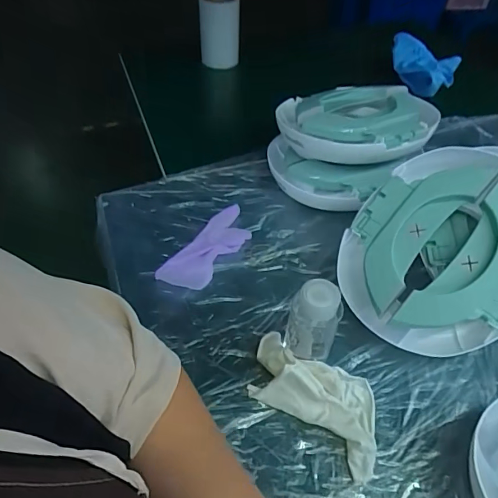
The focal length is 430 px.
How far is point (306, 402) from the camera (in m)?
0.519
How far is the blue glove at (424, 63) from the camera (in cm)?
106.2
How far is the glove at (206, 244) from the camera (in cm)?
70.8
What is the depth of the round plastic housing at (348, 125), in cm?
77.1
